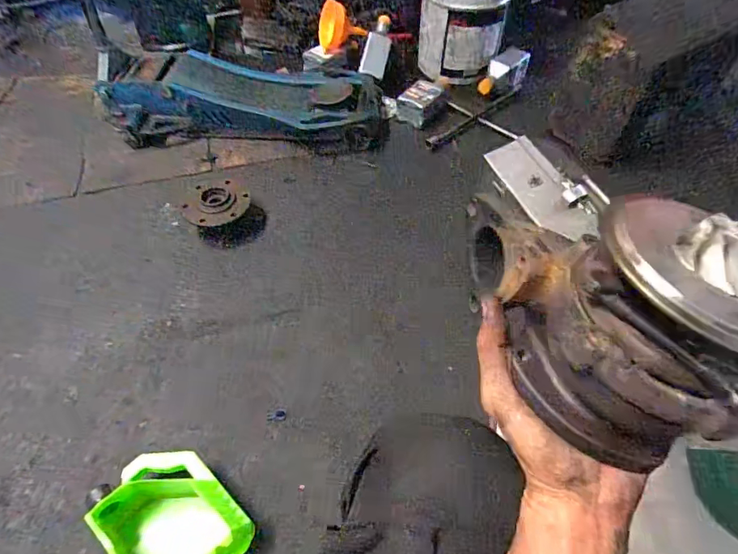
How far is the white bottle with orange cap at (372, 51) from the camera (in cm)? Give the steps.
Opposite edges: (385, 15), (370, 75)
Actual span ≈ 20.4 cm
Span in the image = √((385 − 370)² + (75 − 15)²) = 62 px
Focal length ≈ 460 px
Depth = focal length × actual span ÷ span in the image = 460 × 20.4 ÷ 62 = 151.4 cm
